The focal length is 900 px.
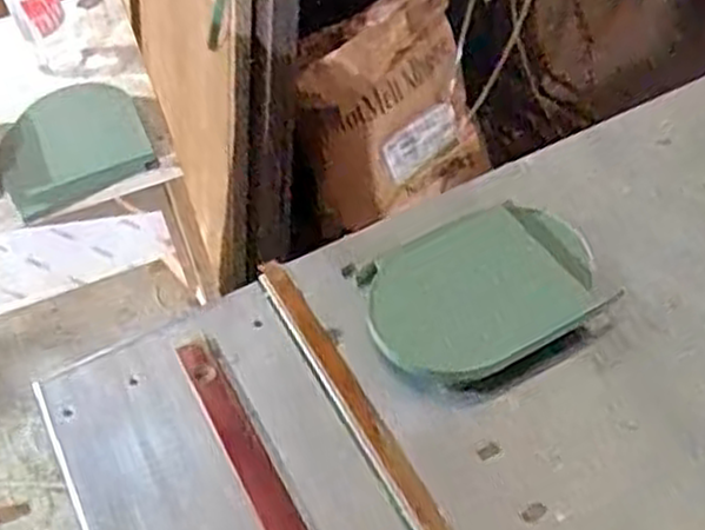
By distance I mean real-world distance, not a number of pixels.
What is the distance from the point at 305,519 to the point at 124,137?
1.934 ft

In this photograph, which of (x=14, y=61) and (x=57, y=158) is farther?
(x=14, y=61)

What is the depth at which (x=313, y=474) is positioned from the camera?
73.7 centimetres

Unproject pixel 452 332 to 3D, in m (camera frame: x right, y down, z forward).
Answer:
(0.085, 0.057, 0.762)

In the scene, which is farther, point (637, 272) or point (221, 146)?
point (221, 146)

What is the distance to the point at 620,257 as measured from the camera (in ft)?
2.752

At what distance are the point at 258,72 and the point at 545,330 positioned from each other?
3.049ft

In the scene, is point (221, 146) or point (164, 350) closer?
point (164, 350)

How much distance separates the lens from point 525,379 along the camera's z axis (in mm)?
767

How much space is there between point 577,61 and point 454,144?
688mm

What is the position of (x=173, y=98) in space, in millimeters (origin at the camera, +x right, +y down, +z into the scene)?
(-336, -313, 1703)

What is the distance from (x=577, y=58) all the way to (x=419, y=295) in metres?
1.678

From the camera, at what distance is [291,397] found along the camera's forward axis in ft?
2.583

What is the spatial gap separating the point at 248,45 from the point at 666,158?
2.609ft

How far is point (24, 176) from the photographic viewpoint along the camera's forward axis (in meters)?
1.078

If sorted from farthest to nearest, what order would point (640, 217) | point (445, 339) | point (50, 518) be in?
1. point (50, 518)
2. point (640, 217)
3. point (445, 339)

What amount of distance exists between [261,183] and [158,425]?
101.3cm

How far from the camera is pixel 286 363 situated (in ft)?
2.644

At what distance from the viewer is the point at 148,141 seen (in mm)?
1097

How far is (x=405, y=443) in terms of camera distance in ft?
2.408

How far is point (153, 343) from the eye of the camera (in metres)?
0.821

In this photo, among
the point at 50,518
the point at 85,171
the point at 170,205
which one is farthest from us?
the point at 50,518

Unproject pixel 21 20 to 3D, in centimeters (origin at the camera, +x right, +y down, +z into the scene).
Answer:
(-41.4, -30.6, 114.0)
